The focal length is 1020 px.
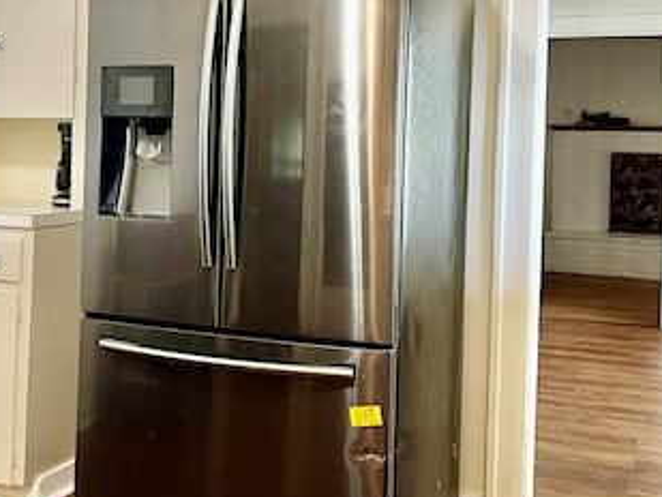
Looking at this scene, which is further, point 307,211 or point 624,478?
point 624,478

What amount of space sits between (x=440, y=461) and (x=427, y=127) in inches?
38.5

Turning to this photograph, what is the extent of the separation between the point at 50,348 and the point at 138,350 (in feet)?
2.18

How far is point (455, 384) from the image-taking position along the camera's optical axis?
3.16m

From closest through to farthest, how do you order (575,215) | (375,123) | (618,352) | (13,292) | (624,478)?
(375,123) < (13,292) < (624,478) < (618,352) < (575,215)

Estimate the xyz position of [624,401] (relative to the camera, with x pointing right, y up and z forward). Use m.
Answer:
(1.38, -0.72, 5.12)

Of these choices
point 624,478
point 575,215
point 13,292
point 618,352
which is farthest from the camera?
point 575,215

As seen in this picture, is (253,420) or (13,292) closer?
(253,420)

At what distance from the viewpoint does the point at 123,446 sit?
8.99 feet

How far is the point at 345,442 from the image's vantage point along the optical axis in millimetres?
2555

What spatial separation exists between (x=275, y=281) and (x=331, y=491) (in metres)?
0.53

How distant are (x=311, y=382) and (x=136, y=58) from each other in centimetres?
96

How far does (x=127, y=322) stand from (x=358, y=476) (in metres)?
0.72

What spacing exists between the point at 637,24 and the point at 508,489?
4.62 meters

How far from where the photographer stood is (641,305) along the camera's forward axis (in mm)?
8346

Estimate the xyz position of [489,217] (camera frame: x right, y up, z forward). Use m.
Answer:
(0.48, 0.10, 3.19)

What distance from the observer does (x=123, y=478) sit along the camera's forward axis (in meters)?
2.75

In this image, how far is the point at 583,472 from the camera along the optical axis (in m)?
3.95

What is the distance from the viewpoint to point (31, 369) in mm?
3127

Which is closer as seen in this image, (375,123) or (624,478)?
(375,123)

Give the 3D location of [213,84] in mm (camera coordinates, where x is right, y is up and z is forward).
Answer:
(-295, 411, 2529)

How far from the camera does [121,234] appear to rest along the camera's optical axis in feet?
8.83

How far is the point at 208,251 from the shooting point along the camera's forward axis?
2584 mm
